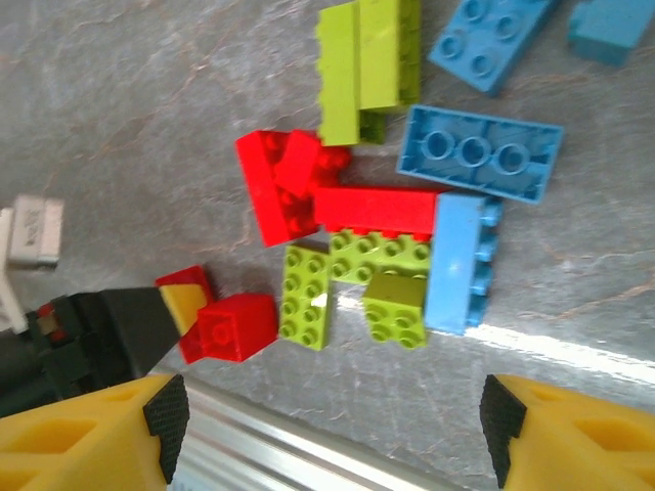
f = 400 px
**Where is the long blue brick seen at 481,153 relative to the flat red brick seen at 374,210 in the image, left or right? Format: JSON**
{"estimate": "right"}

**Is the flat red brick seen at 374,210 less than 0.9 centimeters wide from edge to edge? Format: JSON**
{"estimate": false}

